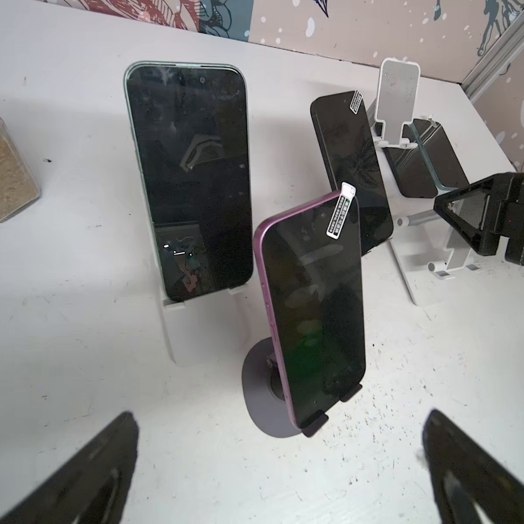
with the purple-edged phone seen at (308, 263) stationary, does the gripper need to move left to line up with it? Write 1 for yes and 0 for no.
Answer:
0
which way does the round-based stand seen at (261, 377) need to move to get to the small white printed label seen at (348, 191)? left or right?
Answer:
right
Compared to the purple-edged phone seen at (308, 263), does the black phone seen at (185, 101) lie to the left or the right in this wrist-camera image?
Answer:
left
